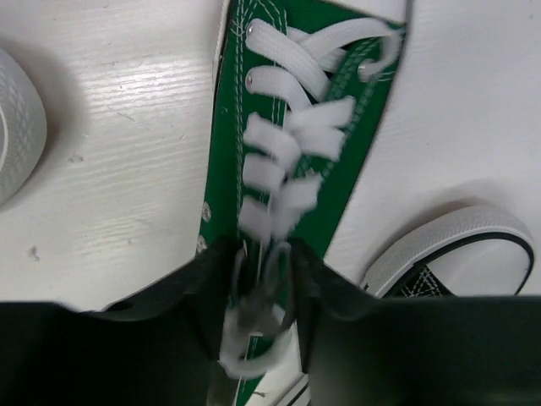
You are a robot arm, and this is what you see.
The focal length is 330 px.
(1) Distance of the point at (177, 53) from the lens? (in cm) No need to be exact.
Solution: 17 cm
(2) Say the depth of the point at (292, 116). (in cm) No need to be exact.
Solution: 13 cm
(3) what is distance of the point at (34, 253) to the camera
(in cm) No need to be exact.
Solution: 20 cm
